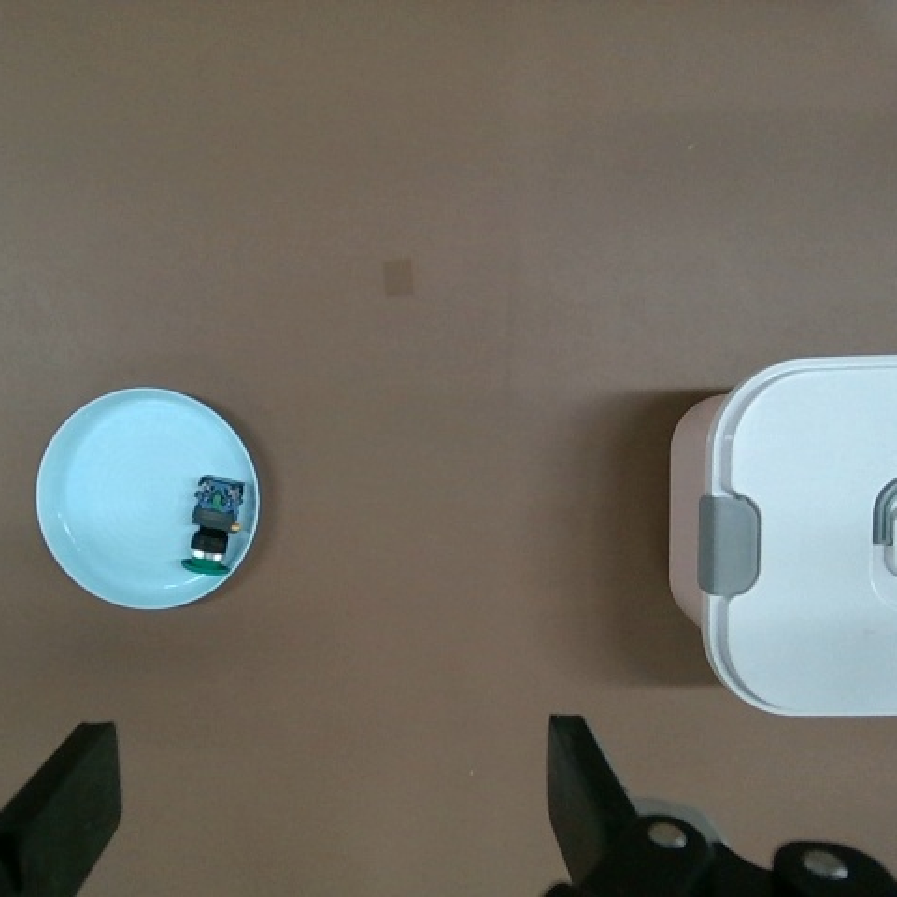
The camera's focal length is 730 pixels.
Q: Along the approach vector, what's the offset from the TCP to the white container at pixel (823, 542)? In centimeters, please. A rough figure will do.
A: Close to 30 centimeters.
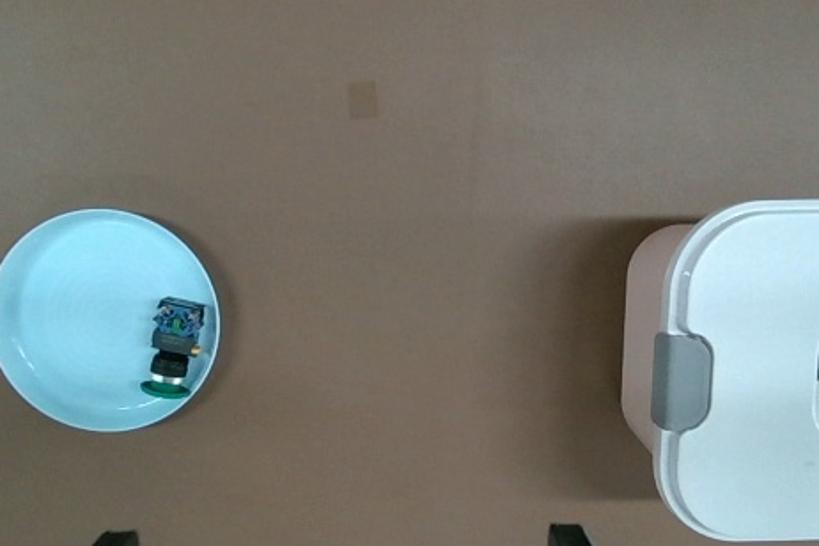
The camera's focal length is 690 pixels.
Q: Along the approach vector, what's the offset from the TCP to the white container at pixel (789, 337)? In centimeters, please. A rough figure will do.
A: Close to 29 centimeters.
